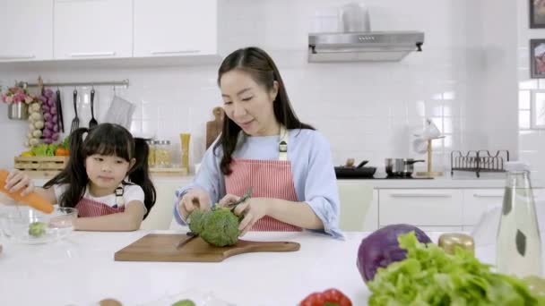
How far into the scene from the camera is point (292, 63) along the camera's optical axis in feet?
9.86

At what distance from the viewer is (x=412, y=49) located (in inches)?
103

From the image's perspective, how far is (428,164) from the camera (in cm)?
273

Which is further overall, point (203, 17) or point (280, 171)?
point (203, 17)

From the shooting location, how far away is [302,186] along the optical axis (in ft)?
4.66

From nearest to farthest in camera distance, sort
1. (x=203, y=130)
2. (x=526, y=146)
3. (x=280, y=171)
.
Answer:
1. (x=280, y=171)
2. (x=526, y=146)
3. (x=203, y=130)

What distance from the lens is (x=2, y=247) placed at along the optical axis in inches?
37.8

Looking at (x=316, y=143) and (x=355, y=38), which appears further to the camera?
(x=355, y=38)

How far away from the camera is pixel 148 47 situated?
8.96 ft

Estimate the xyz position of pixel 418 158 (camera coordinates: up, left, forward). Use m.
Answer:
(-0.04, -0.99, 2.92)

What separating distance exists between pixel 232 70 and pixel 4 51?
7.49 ft

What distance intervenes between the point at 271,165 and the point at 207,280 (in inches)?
26.6

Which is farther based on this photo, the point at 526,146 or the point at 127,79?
the point at 127,79

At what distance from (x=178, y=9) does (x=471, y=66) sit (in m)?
1.97

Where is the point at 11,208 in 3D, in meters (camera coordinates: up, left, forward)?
(-0.17, 0.78, 1.30)

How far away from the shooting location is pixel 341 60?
293 cm

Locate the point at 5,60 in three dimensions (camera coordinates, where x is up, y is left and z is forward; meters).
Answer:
(0.61, 1.76, 2.85)

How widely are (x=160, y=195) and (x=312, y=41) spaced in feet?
4.62

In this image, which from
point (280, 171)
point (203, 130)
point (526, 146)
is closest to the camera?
point (280, 171)

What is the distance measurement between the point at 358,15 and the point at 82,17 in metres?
1.76

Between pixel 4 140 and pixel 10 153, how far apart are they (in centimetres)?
11

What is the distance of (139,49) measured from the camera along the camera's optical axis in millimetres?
2738

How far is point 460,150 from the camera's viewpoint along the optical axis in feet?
9.64
